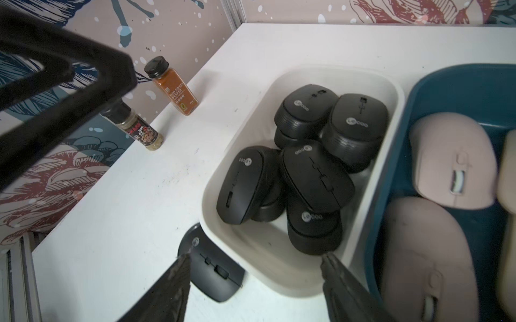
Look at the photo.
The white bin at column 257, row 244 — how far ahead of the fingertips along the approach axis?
9.4 cm.

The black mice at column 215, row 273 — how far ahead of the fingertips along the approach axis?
6.5 cm.

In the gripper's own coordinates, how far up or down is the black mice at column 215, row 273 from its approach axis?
Down 11.0 cm.

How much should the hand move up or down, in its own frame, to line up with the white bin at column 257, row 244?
Down 10.1 cm.

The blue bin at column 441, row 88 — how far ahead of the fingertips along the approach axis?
14.2 cm.

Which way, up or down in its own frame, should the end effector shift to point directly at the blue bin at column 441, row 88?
Up.

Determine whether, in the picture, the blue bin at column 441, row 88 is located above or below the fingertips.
Above.

